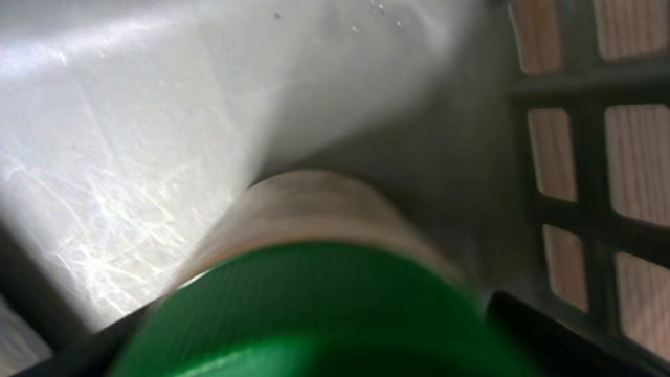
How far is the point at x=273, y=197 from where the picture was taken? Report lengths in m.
0.095 m

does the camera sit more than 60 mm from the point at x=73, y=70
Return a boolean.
true

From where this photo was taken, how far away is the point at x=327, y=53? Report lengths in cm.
10.2 cm

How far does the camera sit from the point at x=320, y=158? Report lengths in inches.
4.3 in

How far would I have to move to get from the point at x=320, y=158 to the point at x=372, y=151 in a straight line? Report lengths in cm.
1.7 cm

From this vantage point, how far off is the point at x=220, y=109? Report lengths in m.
0.103 m

